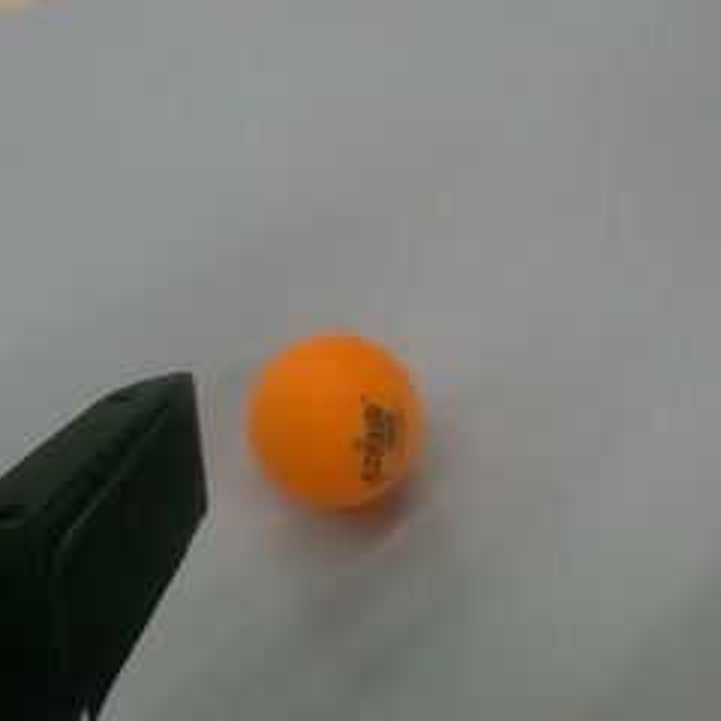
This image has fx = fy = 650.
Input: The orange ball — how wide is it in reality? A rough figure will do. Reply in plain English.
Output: Measured across, the orange ball comes to 37 mm.
